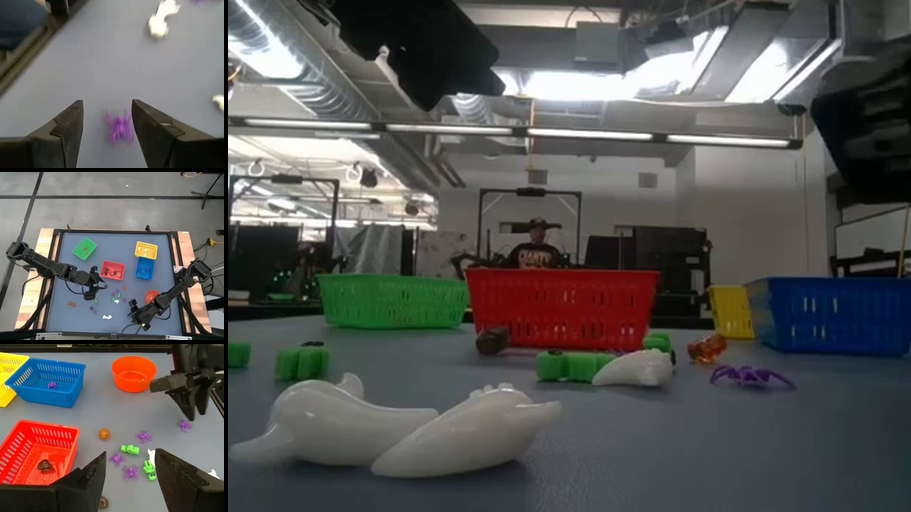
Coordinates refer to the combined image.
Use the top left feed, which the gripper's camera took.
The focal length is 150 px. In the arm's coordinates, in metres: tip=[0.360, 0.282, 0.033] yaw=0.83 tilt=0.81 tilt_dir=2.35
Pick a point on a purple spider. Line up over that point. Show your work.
Purple spider: at (118, 127)
Spot straight below the gripper: (101, 119)
Error right in the picture ≈ 0.015 m
Error up in the picture ≈ -0.008 m
Picture right, in the arm's axes = (cos(yaw), sin(yaw)) = (cos(0.83), sin(0.83)) = (0.675, 0.738)
Picture up, in the arm's axes = (-sin(yaw), cos(yaw)) = (-0.738, 0.675)
Move = error right × picture right + error up × picture up = 0.015 × (0.675, 0.738) + (-0.008) × (-0.738, 0.675) = (0.016, 0.006) m
Target = tip + move = (0.360, 0.282) + (0.016, 0.006) = (0.376, 0.288) m
Length of the move = √(0.016² + 0.006²) = 0.017 m
Lined up before the move (within 0.02 m)? 0.017 < 0.02, so yes
